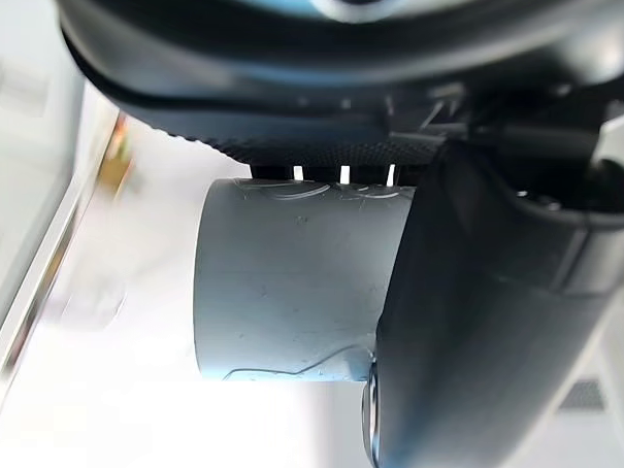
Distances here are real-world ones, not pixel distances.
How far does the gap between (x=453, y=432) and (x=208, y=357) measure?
65 mm

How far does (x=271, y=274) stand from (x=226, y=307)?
0.016m

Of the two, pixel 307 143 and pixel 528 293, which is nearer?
pixel 528 293

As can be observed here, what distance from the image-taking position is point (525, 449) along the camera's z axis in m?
0.056

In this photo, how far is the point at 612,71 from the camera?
39 millimetres

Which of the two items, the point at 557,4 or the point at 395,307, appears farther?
the point at 395,307

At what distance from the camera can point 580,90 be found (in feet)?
0.139

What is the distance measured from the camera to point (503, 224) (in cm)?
4.2

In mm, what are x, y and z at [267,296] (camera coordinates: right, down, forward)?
(-12, 17, 84)

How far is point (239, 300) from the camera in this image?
85 mm

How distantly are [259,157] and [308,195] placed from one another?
1.8 cm

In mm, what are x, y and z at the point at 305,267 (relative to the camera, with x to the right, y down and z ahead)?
(-1, 9, 85)

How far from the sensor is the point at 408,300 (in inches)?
2.32

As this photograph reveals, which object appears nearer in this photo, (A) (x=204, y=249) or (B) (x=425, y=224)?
(B) (x=425, y=224)

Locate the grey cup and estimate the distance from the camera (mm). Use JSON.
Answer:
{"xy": [288, 286], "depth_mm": 84}

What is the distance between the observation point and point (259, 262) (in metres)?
0.086

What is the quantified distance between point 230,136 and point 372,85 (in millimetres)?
30

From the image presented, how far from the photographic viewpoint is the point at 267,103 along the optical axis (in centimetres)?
5.2
